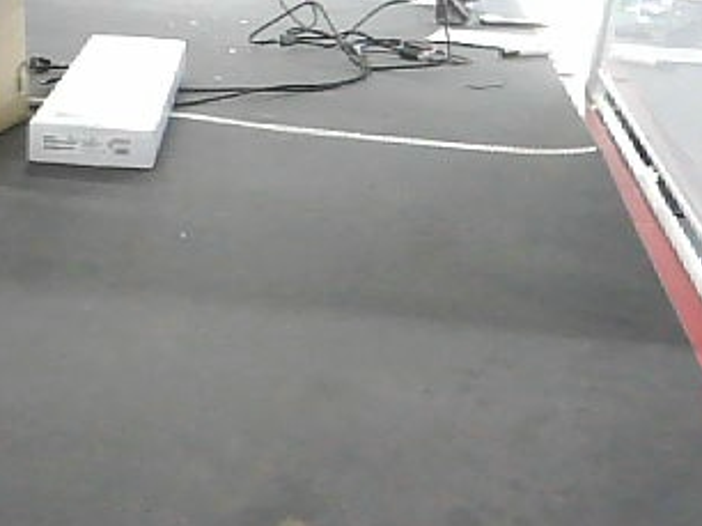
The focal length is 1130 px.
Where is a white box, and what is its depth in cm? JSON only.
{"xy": [106, 115], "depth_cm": 128.2}
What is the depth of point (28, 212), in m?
1.102
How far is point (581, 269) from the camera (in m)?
1.058
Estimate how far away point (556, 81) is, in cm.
191.3
